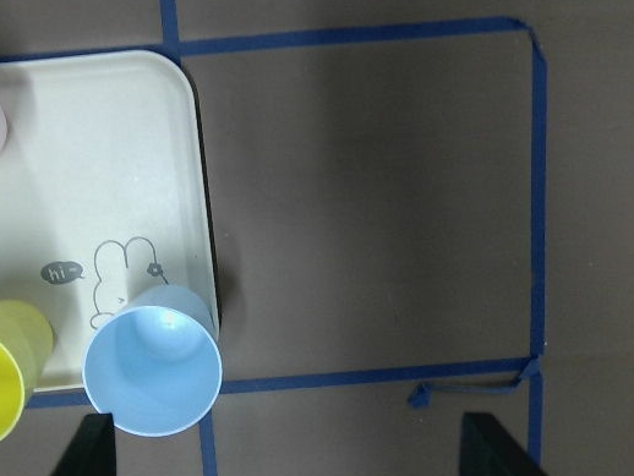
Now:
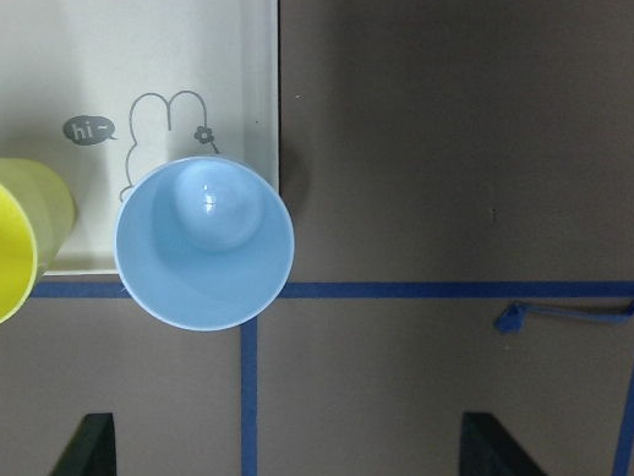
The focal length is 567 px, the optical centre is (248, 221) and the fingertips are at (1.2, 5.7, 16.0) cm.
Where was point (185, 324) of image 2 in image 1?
[147, 432]
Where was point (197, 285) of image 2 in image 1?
[155, 395]
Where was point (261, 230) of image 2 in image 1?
[206, 343]
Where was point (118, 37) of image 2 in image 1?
[80, 200]
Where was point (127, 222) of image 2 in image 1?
[94, 354]
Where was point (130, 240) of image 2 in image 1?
[98, 366]
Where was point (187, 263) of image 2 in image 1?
[147, 377]
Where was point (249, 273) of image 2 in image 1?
[195, 382]
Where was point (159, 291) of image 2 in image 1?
[124, 406]
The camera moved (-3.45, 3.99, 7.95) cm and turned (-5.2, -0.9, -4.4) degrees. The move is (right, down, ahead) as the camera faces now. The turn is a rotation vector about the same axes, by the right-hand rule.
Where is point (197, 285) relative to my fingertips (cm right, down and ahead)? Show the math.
Same point in image 1: (155, 395)
Lens distortion: small
Corrected for the turn = (155, 395) rotated by (5.2, 0.9, 4.4) degrees = (155, 333)
Parallax in y = 333 - 285 = 48 px
Pixels from centre = 333 - 221 = 112 px
Depth = (focal length * move down - pixels from centre * move ahead) / parallax = (567 * 3.99 - 112 * 7.95) / 48 = (2262.33 - 890.4) / 48 = 1371.93 / 48 = 28.6 cm
Right of the camera = (x - centre x) * depth / focal length = (197 - 248) * 28.6 / 567 = -2.6 cm
Down from the camera = (y - centre y) * depth / focal length = (285 - 221) * 28.6 / 567 = 3.2 cm
Offset = (right, down, depth) - fingertips = (-2.6, 3.2, 28.6) - (1.2, 5.7, 16.0) = (-3.8, -2.5, 12.6) cm
Between the fingers? no
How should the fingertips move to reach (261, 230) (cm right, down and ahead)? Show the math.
Same point in image 1: (206, 343)
Lens distortion: small
Corrected for the turn = (206, 343) rotated by (5.2, 0.9, 4.4) degrees = (208, 287)
Parallax in y = 287 - 230 = 57 px
Pixels from centre = 287 - 221 = 66 px
Depth = (focal length * move down - pixels from centre * move ahead) / parallax = (567 * 3.99 - 66 * 7.95) / 57 = (2262.33 - 524.7) / 57 = 1737.63 / 57 = 30.5 cm
Right of the camera = (x - centre x) * depth / focal length = (261 - 248) * 30.5 / 567 = 0.7 cm
Down from the camera = (y - centre y) * depth / focal length = (230 - 221) * 30.5 / 567 = 0.5 cm
Offset = (right, down, depth) - fingertips = (0.7, 0.5, 30.5) - (1.2, 5.7, 16.0) = (-0.5, -5.2, 14.5) cm
Between the fingers? no
